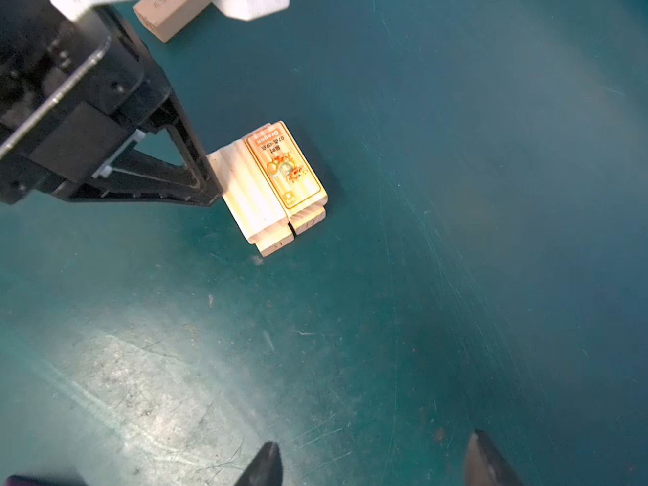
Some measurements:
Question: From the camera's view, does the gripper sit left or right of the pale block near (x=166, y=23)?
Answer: right

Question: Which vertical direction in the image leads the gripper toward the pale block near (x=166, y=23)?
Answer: up

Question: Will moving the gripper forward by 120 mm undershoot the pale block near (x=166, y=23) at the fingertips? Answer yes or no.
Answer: Yes.

